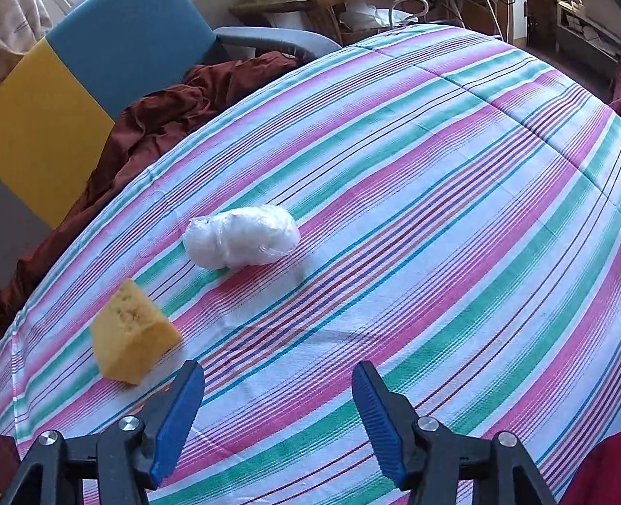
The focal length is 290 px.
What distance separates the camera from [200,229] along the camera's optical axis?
185mm

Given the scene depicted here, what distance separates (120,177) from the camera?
1.135ft

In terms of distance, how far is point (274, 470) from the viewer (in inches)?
5.17

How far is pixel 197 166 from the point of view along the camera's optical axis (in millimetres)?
287

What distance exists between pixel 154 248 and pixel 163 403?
20.1cm

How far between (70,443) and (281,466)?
119 millimetres

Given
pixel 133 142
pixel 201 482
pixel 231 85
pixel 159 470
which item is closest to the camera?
pixel 159 470

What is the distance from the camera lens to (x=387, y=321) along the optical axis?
16.3 cm

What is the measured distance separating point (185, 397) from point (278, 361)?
0.284ft

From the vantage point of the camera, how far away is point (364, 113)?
0.261m

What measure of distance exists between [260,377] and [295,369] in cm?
2.3

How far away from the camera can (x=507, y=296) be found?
0.148 meters

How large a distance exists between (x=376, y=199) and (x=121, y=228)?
0.875 feet

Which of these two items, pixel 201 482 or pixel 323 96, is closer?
pixel 201 482

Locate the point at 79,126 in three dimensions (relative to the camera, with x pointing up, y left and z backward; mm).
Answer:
(375, 609, -561)

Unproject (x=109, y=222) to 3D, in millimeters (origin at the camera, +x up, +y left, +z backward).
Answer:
(44, 239, -292)

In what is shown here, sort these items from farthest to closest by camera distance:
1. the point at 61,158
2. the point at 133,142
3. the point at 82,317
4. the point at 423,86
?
the point at 61,158
the point at 133,142
the point at 423,86
the point at 82,317

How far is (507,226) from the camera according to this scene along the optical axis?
0.170 meters

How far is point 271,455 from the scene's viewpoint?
0.448ft

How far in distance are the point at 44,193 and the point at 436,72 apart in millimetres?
973

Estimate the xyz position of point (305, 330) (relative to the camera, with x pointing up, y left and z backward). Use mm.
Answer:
(-47, 3, -172)

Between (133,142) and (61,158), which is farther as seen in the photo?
(61,158)

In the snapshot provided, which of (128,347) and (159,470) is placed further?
(128,347)
